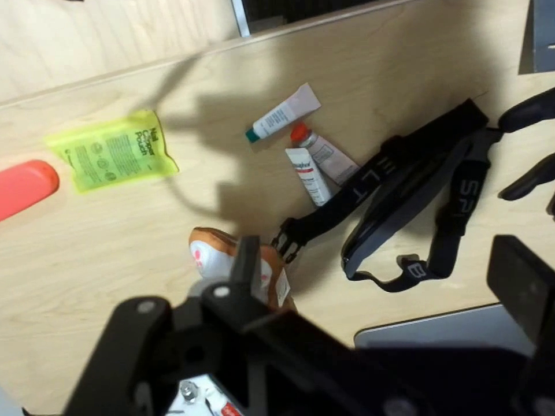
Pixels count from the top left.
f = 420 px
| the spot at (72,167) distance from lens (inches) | 15.5 |
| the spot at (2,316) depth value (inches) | 19.8 |
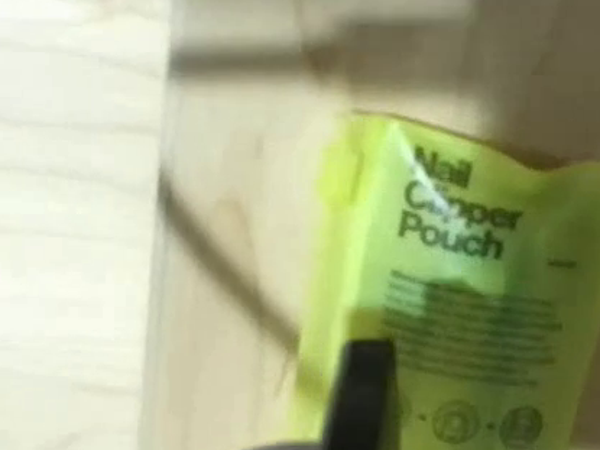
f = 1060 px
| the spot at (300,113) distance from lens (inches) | 8.2 |
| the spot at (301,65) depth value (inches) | 8.1 |
